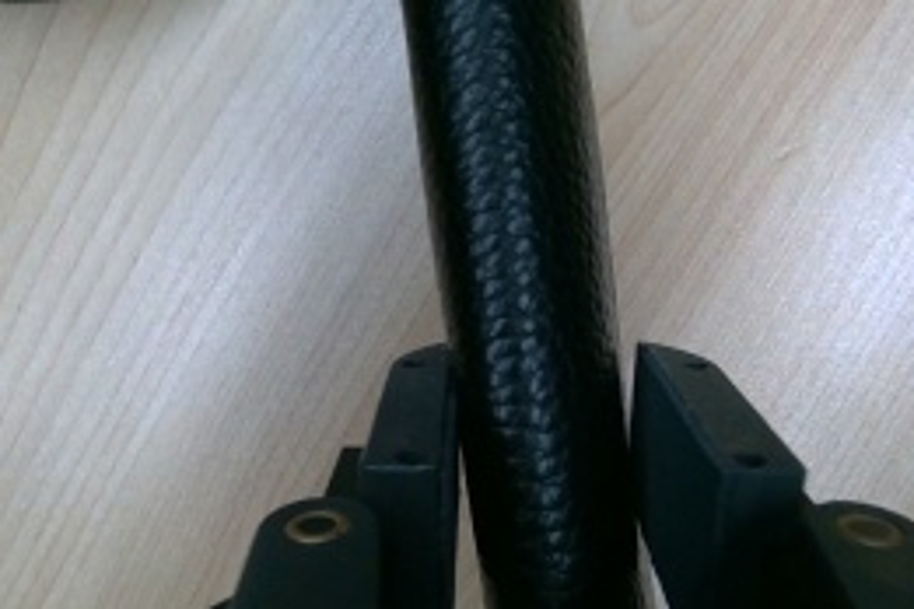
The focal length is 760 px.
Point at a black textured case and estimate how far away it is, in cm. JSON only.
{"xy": [513, 162], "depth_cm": 9.4}
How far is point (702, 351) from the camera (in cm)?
17.3
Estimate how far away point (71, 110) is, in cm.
18.3
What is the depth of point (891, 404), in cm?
17.1
